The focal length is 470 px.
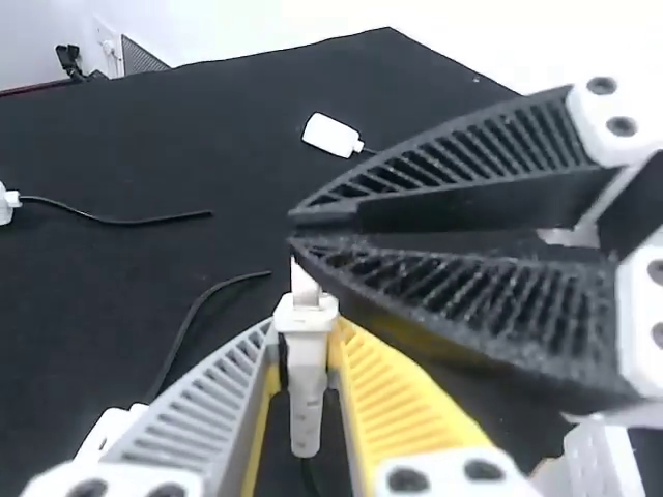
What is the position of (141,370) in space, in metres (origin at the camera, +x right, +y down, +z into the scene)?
(-0.103, 0.072, 0.271)

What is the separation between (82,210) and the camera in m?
0.35

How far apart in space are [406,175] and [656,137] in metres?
0.05

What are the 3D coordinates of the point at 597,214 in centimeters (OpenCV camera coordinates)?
(6.0, -0.6, 10.2)

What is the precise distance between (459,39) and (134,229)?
59.0cm

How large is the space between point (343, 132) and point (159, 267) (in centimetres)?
23.0

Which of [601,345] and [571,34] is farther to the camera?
[571,34]

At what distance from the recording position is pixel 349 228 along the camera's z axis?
107 mm

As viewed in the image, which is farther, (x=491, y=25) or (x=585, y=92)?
(x=491, y=25)

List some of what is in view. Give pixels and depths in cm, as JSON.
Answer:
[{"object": "small white two-prong plastic plug", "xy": [301, 374], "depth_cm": 12.2}]

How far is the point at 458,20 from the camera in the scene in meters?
0.71

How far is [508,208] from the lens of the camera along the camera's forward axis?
3.99 inches

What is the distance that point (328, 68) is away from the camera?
60.9cm

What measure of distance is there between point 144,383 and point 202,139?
0.26 m

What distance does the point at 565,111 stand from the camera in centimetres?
10.0

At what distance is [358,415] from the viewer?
9.2 centimetres

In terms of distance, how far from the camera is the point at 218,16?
1.04 metres

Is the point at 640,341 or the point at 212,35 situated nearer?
the point at 640,341
